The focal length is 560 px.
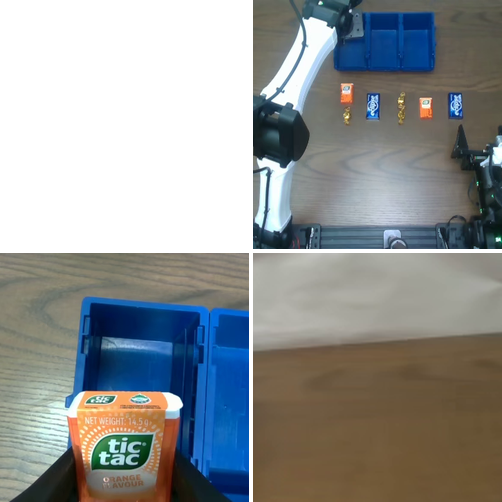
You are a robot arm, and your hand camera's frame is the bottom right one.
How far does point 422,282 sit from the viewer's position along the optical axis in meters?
0.604

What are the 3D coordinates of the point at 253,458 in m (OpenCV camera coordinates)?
(-0.099, 0.064, 0.434)

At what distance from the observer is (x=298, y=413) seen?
1.634 ft

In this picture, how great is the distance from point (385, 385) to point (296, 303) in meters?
0.140

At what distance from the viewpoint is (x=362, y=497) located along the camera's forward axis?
390mm

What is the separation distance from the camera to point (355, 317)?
61.3 cm

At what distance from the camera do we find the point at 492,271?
1.995 feet

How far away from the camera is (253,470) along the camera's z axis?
0.420 metres

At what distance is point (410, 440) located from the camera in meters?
0.456

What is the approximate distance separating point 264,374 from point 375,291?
145 mm

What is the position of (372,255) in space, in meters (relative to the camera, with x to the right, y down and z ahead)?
(-0.008, -0.122, 0.584)

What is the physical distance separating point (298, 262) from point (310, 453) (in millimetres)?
224

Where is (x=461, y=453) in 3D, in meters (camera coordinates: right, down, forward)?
(0.062, 0.058, 0.441)

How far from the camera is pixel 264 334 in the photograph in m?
0.610

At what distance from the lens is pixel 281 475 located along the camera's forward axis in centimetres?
41.3
